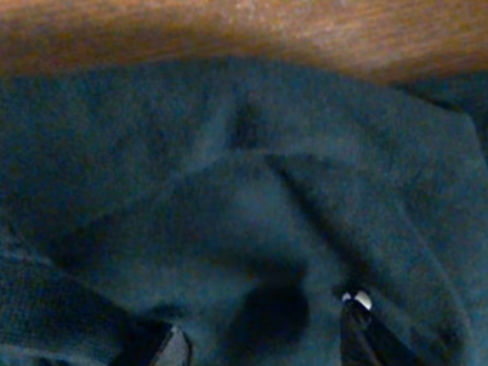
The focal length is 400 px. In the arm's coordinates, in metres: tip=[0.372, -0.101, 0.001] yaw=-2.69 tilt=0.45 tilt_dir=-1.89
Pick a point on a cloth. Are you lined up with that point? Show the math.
Cloth: pixel (268, 180)
Going straight down, the gripper lands at: (256, 305)
Offset right in the image ≈ 0.003 m
Offset up in the image ≈ 0.033 m
Image right, in the arm's axes = (cos(yaw), sin(yaw)) = (cos(-2.69), sin(-2.69)) = (-0.900, -0.436)
Image up, in the arm's axes = (-sin(yaw), cos(yaw)) = (0.436, -0.900)
Move = offset right × image right + offset up × image up = 0.003 × (-0.900, -0.436) + 0.033 × (0.436, -0.900) = (0.012, -0.031) m
New position = tip + move = (0.372, -0.101) + (0.012, -0.031) = (0.384, -0.132) m
Length of the move = √(0.012² + (-0.031)²) = 0.033 m
Lined up (within 0.02 m)? 0.033 ≥ 0.02, so no
